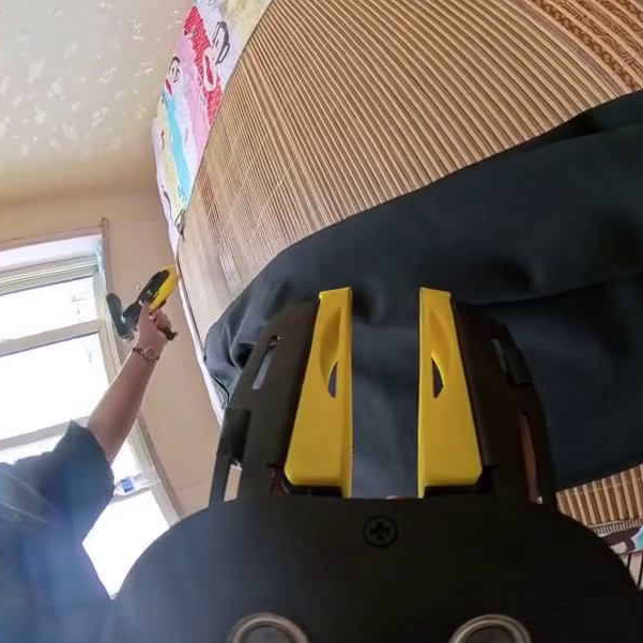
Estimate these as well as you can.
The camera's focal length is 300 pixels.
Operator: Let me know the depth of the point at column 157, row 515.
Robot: 142.5 centimetres
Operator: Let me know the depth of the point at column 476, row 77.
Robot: 17.6 centimetres
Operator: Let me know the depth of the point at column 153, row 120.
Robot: 128.7 centimetres
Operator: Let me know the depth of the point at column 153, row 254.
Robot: 162.1 centimetres
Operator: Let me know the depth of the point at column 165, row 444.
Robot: 143.0 centimetres
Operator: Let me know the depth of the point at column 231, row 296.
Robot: 69.7 centimetres
